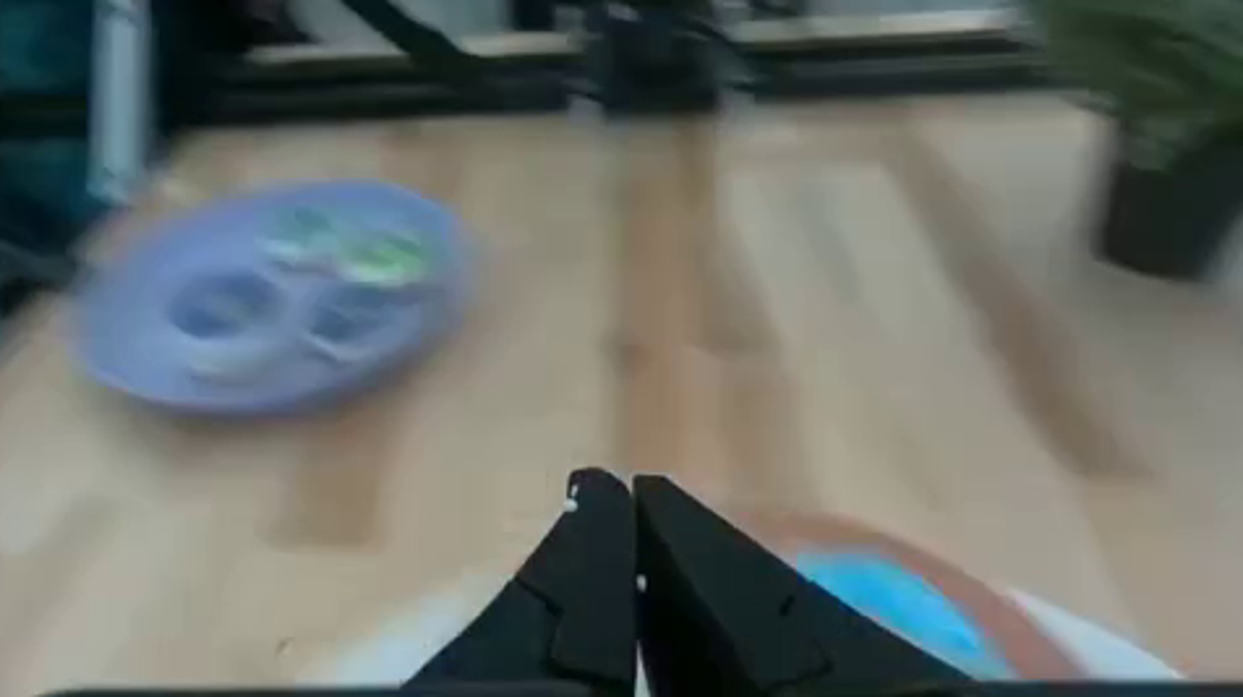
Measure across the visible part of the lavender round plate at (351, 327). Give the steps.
True span: about 19.9 cm
Edges: (82, 364), (461, 237)
Span in the image = sqrt((461 - 82)^2 + (364 - 237)^2) = 400 px
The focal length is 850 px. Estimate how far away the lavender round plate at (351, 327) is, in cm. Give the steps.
Distance = focal length * true span / span in the image = 850 * 19.9 / 400 = 42.3 cm
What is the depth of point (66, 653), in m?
0.304
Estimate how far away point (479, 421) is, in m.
0.387
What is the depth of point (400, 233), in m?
0.490
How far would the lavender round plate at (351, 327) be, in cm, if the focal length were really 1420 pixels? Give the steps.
Distance = focal length * true span / span in the image = 1420 * 19.9 / 400 = 70.6 cm
